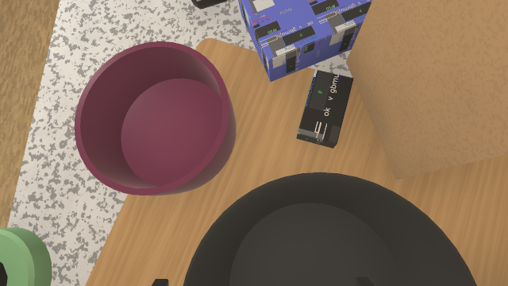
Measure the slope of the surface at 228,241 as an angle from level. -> 71°
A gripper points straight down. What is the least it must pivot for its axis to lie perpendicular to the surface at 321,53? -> 90°
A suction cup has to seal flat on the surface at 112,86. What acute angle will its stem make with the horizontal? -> 3°
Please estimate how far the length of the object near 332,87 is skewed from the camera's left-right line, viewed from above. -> 73°
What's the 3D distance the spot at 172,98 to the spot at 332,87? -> 148mm
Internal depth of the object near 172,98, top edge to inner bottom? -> 50mm
